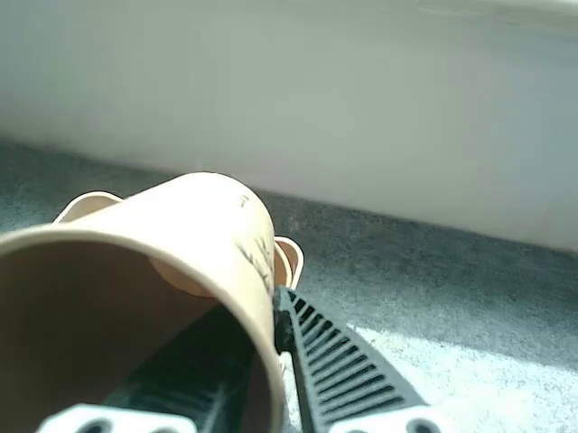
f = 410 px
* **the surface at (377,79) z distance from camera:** 14.3in
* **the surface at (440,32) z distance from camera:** 12.6in
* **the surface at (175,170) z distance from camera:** 19.6in
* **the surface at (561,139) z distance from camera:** 14.7in
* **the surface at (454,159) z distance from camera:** 16.2in
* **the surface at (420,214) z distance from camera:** 18.9in
